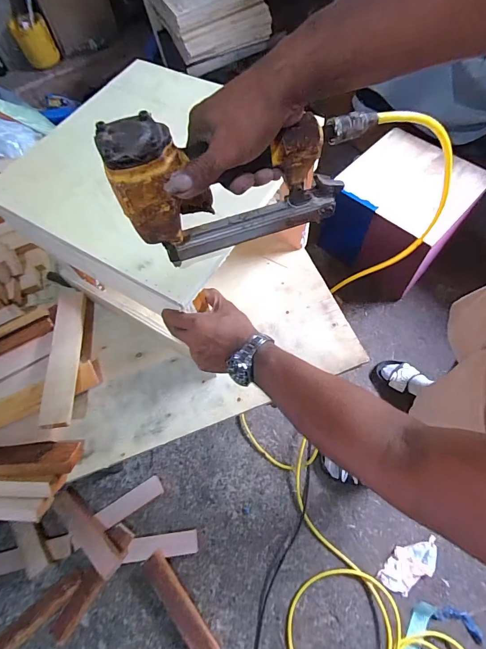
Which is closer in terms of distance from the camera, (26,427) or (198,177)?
(198,177)

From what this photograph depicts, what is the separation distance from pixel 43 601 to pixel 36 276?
0.961 metres

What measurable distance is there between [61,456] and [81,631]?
0.742 m

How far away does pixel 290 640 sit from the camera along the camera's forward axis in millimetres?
918

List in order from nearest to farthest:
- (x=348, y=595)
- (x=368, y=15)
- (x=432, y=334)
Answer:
1. (x=368, y=15)
2. (x=348, y=595)
3. (x=432, y=334)

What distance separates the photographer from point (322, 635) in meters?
0.925

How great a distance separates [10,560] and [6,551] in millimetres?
33

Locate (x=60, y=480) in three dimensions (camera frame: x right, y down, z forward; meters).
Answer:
(-0.334, 0.286, 0.625)

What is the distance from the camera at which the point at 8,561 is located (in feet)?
3.497

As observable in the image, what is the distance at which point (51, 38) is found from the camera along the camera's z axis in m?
1.942

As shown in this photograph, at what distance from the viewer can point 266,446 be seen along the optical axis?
3.777ft

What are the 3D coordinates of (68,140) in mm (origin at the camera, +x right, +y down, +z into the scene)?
(-298, -314, 586)

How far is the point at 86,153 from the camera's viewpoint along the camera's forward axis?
1.866 ft

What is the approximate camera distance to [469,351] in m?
0.603

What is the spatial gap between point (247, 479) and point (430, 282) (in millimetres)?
1048

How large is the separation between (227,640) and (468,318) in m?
1.033

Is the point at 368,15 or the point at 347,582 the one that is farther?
the point at 347,582

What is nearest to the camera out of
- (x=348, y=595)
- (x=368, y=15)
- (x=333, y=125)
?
(x=368, y=15)

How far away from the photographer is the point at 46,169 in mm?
567

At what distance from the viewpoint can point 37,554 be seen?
1.069 meters

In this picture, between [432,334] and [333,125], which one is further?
[432,334]

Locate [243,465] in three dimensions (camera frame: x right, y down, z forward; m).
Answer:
(0.001, 0.466, 1.132)

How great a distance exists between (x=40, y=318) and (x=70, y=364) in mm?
132
